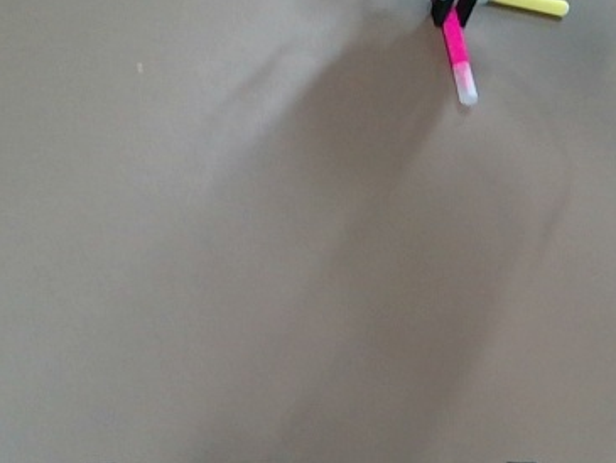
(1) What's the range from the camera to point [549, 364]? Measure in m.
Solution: 0.462 m
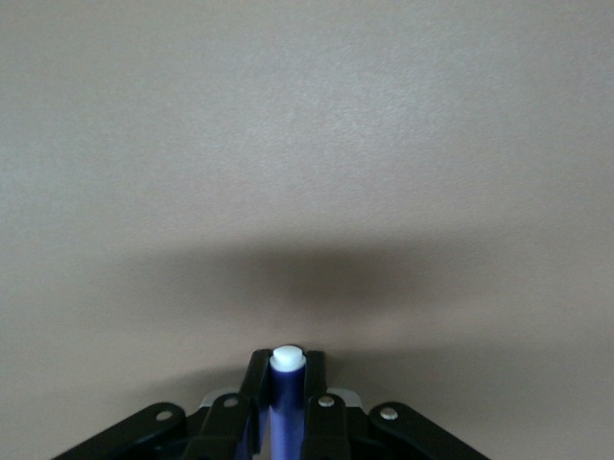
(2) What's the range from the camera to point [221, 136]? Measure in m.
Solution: 0.139 m
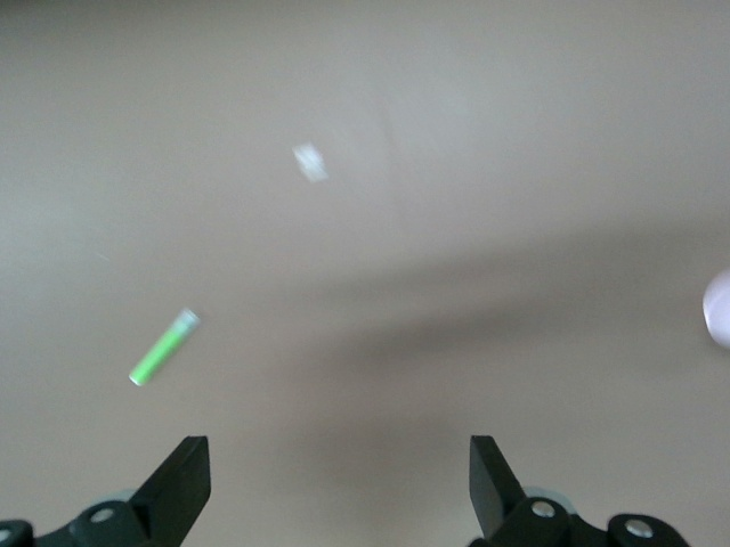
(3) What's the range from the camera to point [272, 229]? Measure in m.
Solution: 0.539 m
